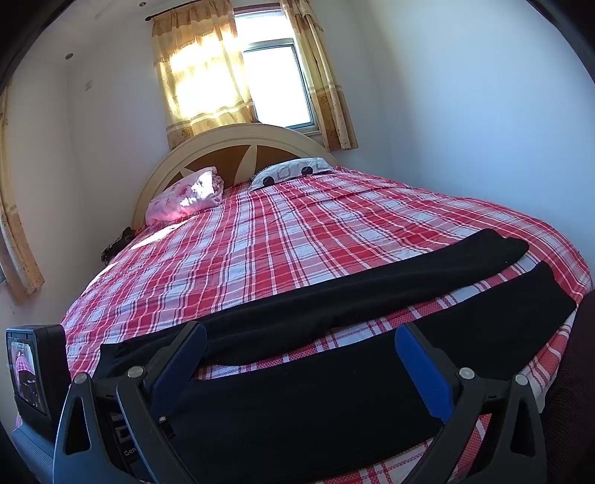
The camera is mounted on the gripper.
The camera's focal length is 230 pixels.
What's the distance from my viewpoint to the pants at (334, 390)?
19.6 cm

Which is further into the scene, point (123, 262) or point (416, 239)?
point (123, 262)

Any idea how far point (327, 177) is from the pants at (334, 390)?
128.3 cm

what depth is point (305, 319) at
28.1 cm

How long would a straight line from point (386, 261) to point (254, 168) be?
162.4 cm

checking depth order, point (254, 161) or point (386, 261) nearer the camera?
point (386, 261)

